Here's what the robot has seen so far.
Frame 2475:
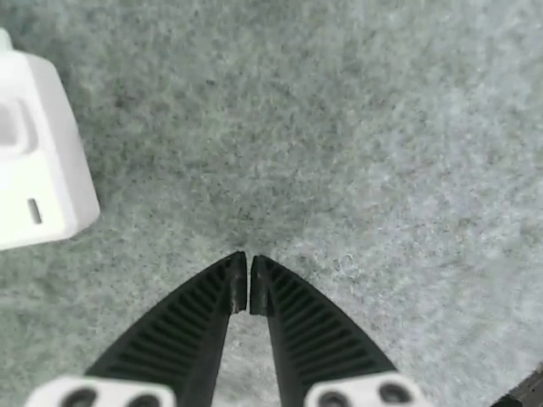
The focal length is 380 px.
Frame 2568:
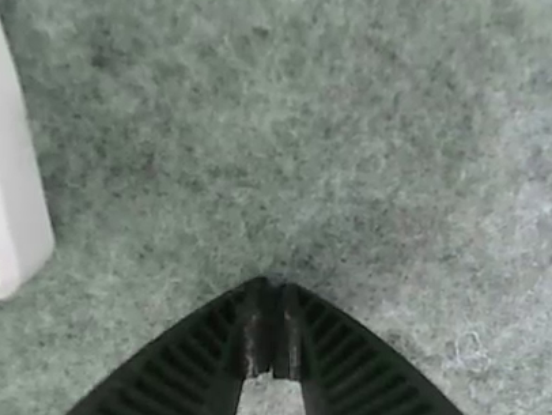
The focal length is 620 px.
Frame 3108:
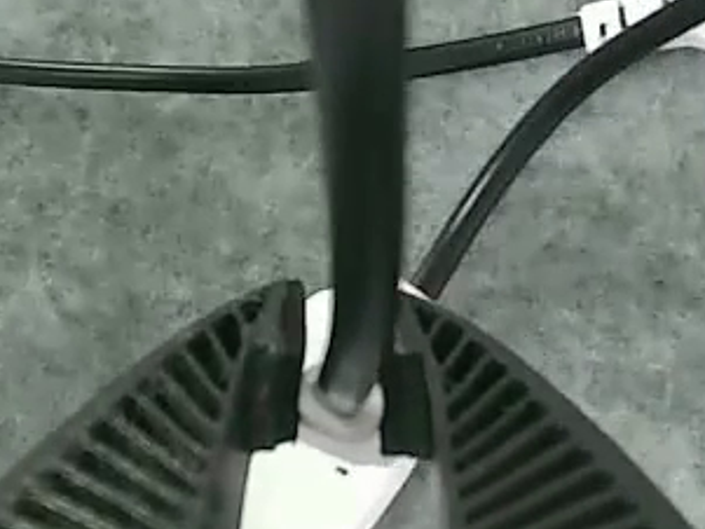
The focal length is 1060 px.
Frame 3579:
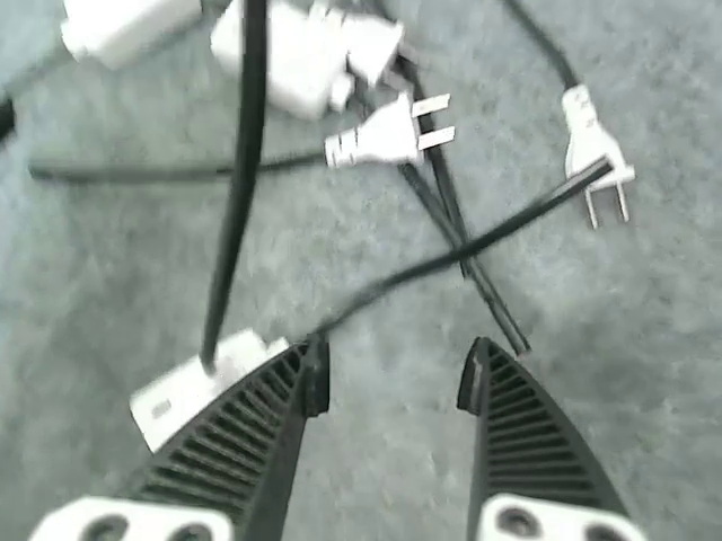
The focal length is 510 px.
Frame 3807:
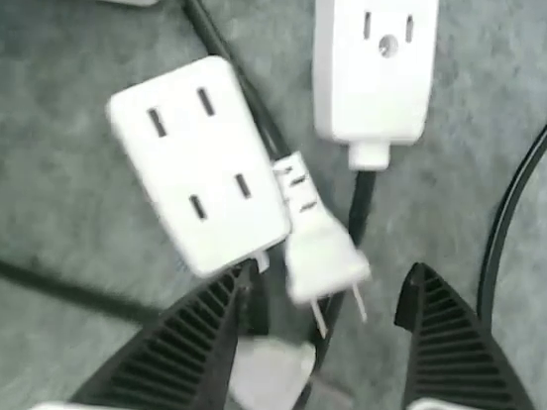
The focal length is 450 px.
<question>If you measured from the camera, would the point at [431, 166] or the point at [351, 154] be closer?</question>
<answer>The point at [351, 154].</answer>
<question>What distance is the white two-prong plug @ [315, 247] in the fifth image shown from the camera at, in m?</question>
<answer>About 0.132 meters.</answer>
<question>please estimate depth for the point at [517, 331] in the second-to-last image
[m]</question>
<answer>Around 0.188 meters.</answer>
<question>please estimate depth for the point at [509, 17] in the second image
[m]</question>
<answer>Maybe 0.132 meters.</answer>
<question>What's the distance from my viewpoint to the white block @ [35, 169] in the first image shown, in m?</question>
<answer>Looks like 0.116 meters.</answer>
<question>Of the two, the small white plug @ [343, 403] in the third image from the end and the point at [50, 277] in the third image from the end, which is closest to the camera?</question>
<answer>The small white plug @ [343, 403] in the third image from the end is closer.</answer>
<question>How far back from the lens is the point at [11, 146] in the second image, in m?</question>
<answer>About 0.118 meters.</answer>
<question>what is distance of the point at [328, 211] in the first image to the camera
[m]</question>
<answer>The depth is 0.158 meters.</answer>
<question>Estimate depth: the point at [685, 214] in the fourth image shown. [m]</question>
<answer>It's roughly 0.197 meters from the lens.</answer>
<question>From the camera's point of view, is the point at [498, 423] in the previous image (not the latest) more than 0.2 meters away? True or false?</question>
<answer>false</answer>
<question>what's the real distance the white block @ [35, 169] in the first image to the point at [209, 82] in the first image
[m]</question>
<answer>Around 0.064 meters.</answer>
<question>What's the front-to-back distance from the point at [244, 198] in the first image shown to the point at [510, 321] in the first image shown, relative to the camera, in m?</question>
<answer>Looks like 0.028 meters.</answer>
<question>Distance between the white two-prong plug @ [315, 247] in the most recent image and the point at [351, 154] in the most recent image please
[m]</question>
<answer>Roughly 0.029 meters.</answer>
